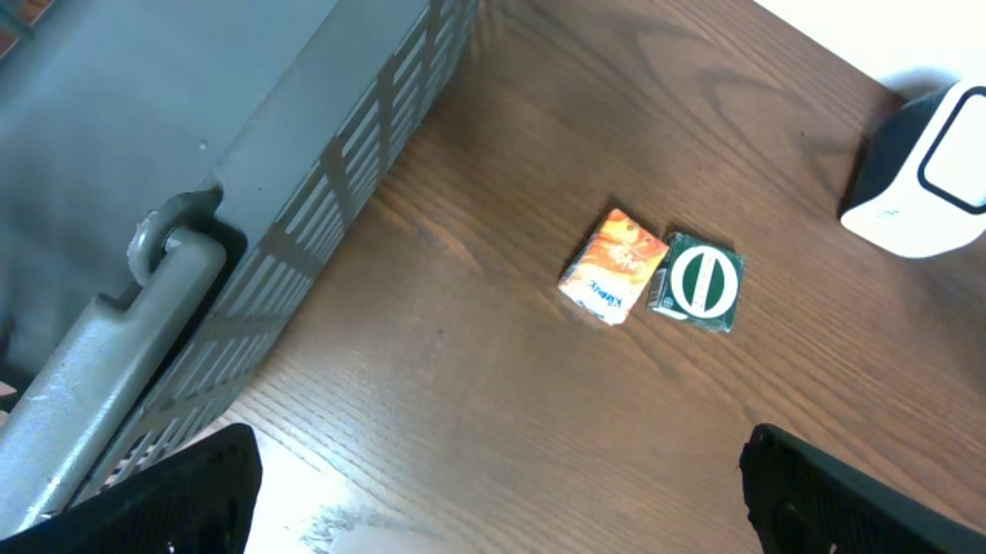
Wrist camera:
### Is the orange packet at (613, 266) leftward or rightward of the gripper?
That's right.

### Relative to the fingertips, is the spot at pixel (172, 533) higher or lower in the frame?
The spot at pixel (172, 533) is lower in the frame.

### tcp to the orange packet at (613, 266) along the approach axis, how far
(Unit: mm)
Approx. 266mm.

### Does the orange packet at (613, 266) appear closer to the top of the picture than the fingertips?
Yes.

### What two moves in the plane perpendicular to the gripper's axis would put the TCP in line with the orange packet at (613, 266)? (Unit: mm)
Move 86mm to the right and 83mm down.

